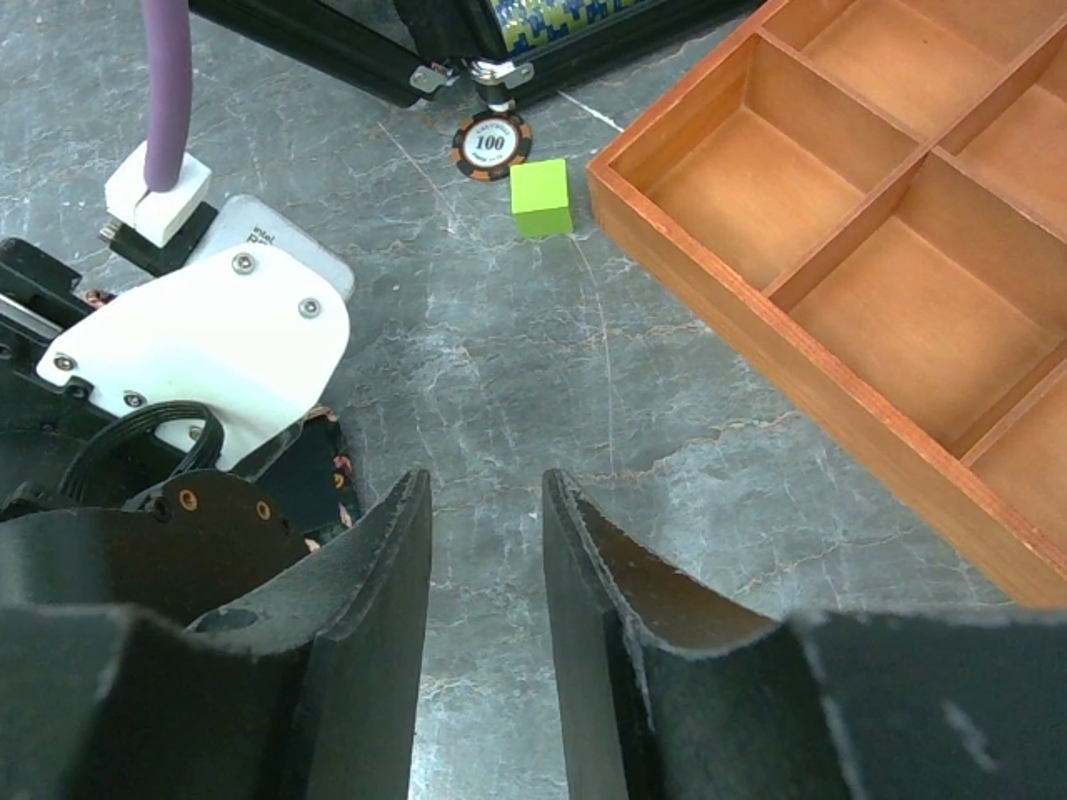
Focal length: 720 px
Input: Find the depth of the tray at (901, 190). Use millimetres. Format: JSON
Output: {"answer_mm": 277}
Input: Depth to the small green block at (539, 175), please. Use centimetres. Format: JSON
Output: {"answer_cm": 31.9}
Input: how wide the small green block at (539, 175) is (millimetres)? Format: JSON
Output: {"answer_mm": 25}
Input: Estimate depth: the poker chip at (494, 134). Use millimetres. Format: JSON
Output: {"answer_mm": 355}
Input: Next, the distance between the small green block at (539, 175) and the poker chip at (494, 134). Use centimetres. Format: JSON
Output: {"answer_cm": 5.3}
